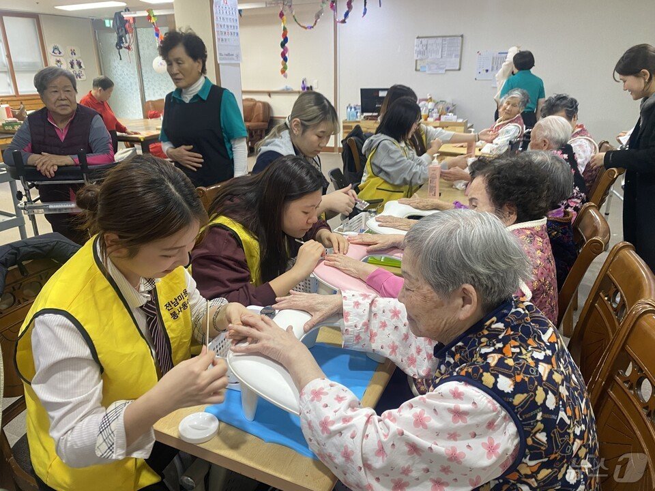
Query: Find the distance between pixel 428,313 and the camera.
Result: 981 millimeters
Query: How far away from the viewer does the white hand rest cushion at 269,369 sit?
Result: 1015 millimeters
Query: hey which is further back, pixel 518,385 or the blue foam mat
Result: the blue foam mat
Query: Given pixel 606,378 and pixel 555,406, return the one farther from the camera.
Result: pixel 606,378
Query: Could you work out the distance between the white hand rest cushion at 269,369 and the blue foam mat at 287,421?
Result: 103 millimeters
